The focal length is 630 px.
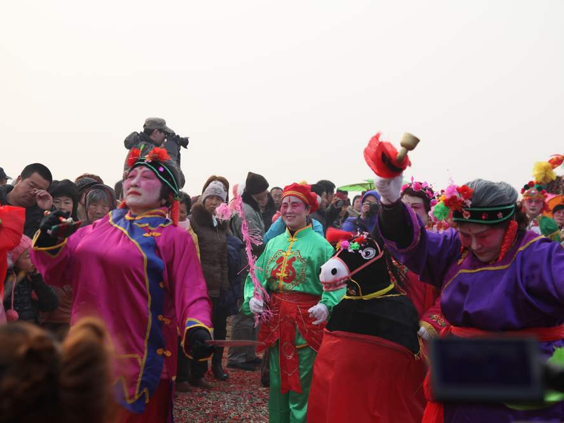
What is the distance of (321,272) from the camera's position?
4.94m

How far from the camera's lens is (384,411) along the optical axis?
460 centimetres

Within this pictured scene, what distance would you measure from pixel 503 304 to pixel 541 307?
0.19 m

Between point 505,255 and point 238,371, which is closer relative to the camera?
point 505,255

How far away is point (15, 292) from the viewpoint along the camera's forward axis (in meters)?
4.86

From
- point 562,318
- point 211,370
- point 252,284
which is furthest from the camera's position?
point 211,370

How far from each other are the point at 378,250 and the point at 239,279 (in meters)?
3.82

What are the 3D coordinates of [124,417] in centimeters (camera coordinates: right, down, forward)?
(-95, 124, 382)

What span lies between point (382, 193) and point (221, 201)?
14.9ft

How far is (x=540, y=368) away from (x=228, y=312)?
7.57 m

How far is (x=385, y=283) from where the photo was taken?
16.3 ft

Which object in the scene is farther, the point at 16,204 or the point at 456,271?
the point at 16,204

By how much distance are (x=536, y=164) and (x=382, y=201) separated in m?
5.66

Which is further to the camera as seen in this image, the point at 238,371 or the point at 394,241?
the point at 238,371

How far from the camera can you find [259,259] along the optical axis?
6385 mm

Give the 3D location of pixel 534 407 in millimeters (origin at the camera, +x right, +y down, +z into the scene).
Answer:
(1241, 964, 3127)

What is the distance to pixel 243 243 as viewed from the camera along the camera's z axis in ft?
27.7

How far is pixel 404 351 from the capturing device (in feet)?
15.5

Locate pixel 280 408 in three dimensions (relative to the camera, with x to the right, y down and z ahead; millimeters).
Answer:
(-18, 1813, 5848)

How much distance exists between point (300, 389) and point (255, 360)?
3.41 meters

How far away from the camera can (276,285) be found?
19.8ft

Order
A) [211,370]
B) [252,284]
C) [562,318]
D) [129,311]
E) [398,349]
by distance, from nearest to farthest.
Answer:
[562,318] → [129,311] → [398,349] → [252,284] → [211,370]

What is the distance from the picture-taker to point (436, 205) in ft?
12.1
